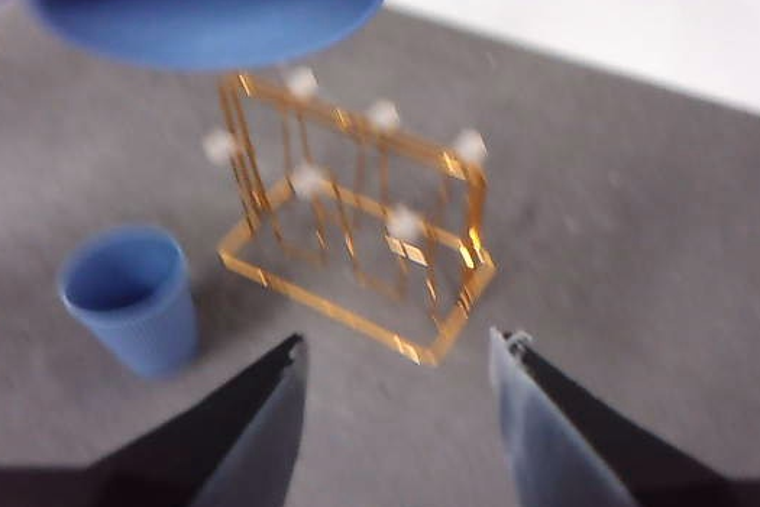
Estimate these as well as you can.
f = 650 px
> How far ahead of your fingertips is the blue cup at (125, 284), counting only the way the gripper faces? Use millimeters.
339 mm ahead.
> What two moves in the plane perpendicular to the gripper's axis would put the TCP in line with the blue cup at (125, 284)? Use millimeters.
It's 219 mm to the left and 154 mm down.
